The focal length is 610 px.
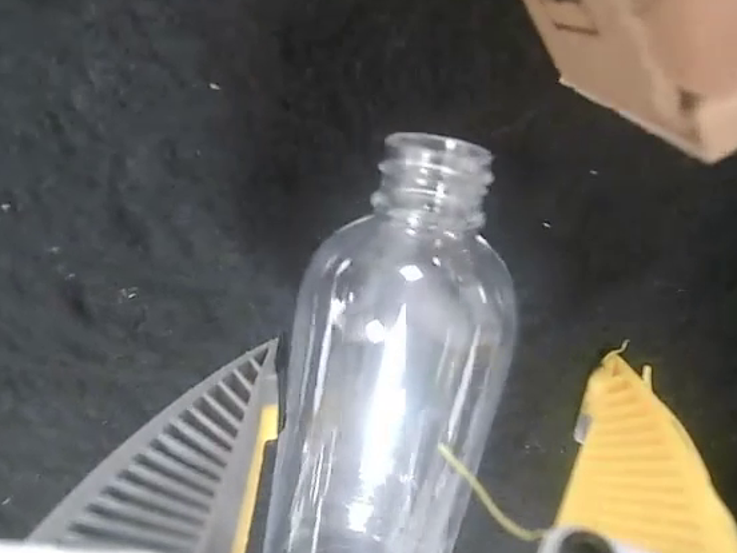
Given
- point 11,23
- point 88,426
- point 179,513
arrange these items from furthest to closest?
point 88,426
point 11,23
point 179,513

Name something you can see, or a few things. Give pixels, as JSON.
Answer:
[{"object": "open bottle", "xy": [398, 402]}]

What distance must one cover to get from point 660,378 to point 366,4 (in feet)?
0.36

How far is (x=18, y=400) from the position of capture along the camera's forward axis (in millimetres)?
153

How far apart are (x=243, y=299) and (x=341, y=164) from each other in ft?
0.13

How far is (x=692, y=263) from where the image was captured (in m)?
0.14

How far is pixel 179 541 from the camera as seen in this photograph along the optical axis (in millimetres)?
82

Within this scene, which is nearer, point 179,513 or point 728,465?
point 179,513

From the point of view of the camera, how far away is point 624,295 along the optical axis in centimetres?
14.2

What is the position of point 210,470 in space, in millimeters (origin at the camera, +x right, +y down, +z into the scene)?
(-25, 30, 95)

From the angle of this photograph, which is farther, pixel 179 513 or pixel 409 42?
pixel 409 42

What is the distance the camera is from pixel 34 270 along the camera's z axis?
139mm

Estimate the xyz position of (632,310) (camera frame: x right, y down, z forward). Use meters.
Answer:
(0.061, 0.008, 0.143)

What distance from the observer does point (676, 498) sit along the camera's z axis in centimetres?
9.1

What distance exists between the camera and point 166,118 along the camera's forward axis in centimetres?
12.6

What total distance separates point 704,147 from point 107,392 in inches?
5.46

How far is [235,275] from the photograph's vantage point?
14.0 cm
